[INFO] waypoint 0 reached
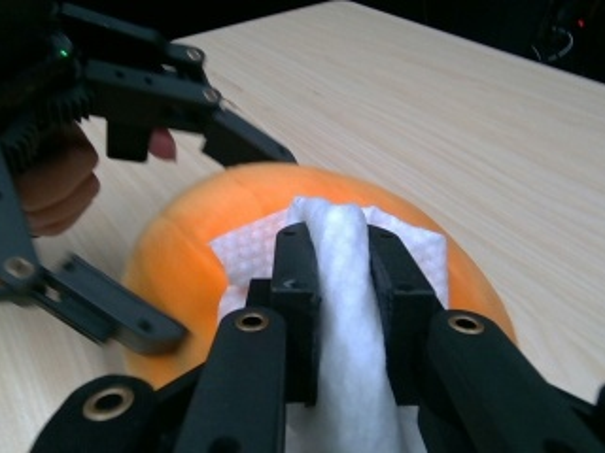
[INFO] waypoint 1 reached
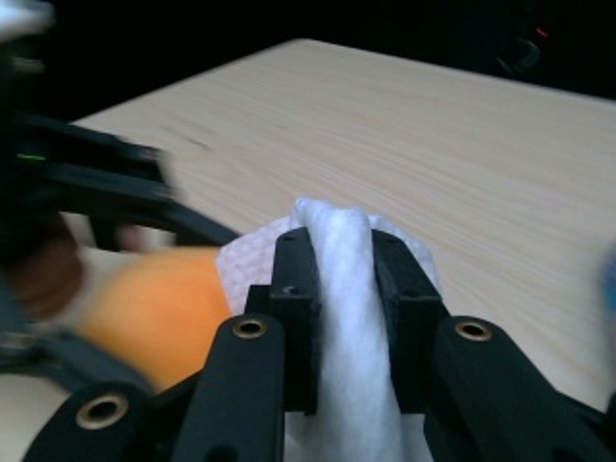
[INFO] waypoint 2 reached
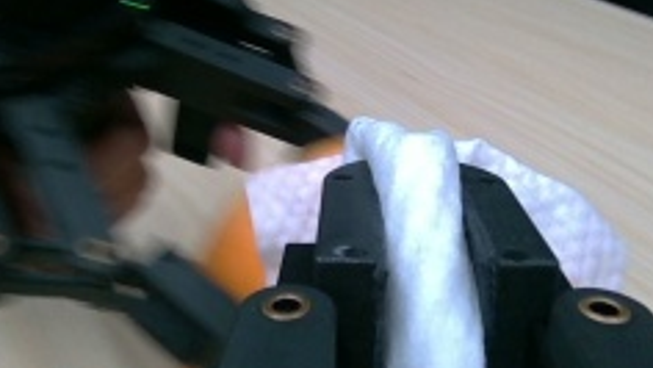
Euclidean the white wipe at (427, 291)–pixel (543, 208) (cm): 3.3
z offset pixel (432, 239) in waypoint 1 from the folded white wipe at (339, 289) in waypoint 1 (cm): 21.8
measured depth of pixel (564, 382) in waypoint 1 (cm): 21.6
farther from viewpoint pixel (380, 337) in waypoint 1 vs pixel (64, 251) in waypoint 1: pixel (64, 251) in waypoint 1
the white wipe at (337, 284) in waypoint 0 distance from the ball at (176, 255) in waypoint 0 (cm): 5.5
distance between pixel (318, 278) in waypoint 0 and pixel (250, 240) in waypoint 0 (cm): 2.6
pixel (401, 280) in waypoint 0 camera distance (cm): 7.7
